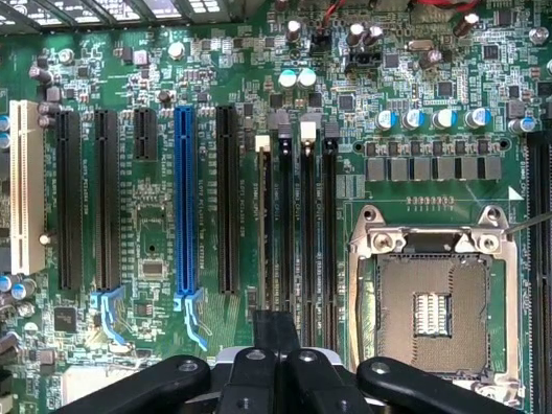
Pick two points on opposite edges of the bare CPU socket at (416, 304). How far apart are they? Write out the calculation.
Actual size ~ 7.8 cm
Endpoints: (349, 303), (519, 306)
Size in the image = sqrt((519 - 349)**2 + (306 - 303)**2) = 170 px
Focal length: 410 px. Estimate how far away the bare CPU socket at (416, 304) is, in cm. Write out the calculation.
Distance from the camera = focal length * actual size / size in the image = 410 * 7.8 / 170 = 18.8 cm
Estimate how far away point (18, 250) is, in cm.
20.0
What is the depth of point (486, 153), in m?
0.191
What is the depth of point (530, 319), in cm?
18.9
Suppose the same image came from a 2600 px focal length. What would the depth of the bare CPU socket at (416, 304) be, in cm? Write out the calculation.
Distance from the camera = focal length * actual size / size in the image = 2600 * 7.8 / 170 = 119.3 cm
